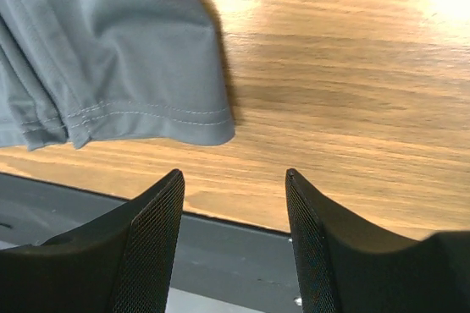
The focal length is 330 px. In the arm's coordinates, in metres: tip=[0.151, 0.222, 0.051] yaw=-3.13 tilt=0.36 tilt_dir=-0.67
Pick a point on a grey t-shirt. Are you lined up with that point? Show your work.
Grey t-shirt: at (96, 47)
Where the gripper would land: (255, 125)
Offset right in the picture ≈ -0.085 m
Offset up in the picture ≈ 0.038 m
Picture right, in the arm's axes = (cos(yaw), sin(yaw)) = (cos(-3.13), sin(-3.13)) = (-1.000, -0.012)
Picture up, in the arm's axes = (-sin(yaw), cos(yaw)) = (0.012, -1.000)
Move = offset right * picture right + offset up * picture up = -0.085 * (-1.000, -0.012) + 0.038 * (0.012, -1.000) = (0.085, -0.037) m
Goal = tip + move = (0.151, 0.222) + (0.085, -0.037) = (0.236, 0.185) m
Distance to move = sqrt(0.085^2 + (-0.037)^2) = 0.093 m
Lined up (within 0.02 m)? 0.093 >= 0.02, so no
